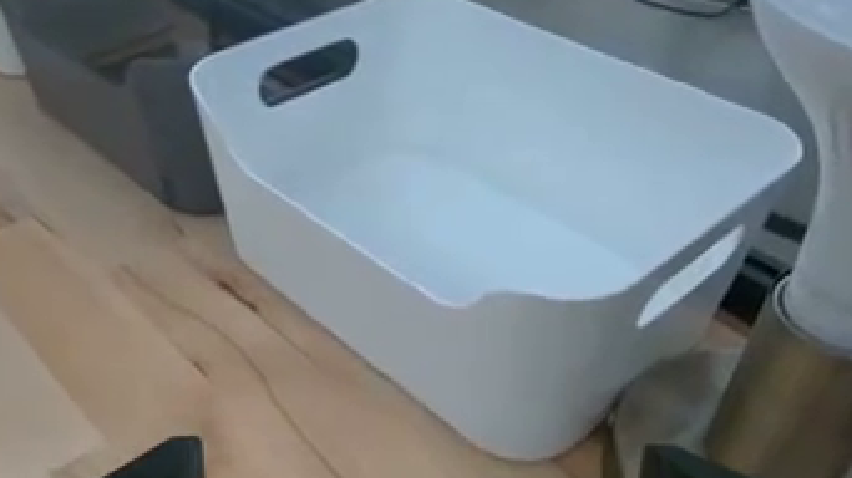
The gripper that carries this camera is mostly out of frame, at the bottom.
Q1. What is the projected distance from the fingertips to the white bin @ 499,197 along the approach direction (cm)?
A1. 29.0 cm.

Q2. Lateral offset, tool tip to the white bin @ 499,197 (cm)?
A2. Right by 6.1 cm.

